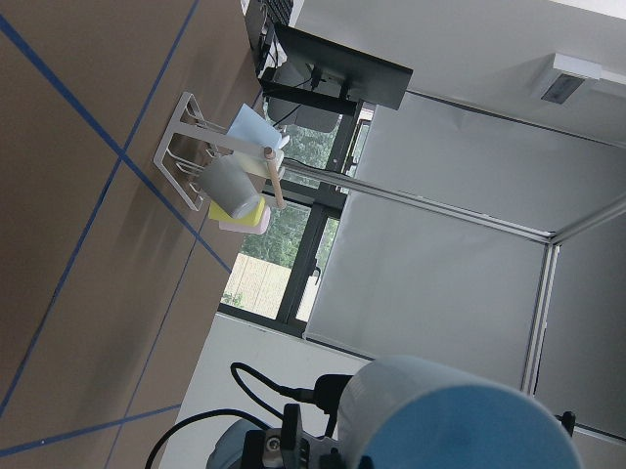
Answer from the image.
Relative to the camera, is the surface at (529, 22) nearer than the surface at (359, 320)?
Yes
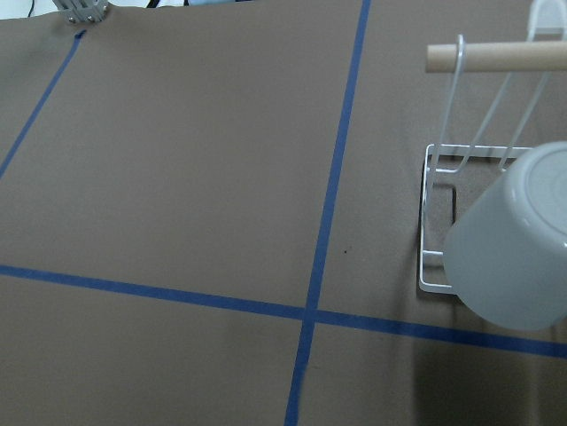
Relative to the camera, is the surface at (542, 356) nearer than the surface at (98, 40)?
Yes
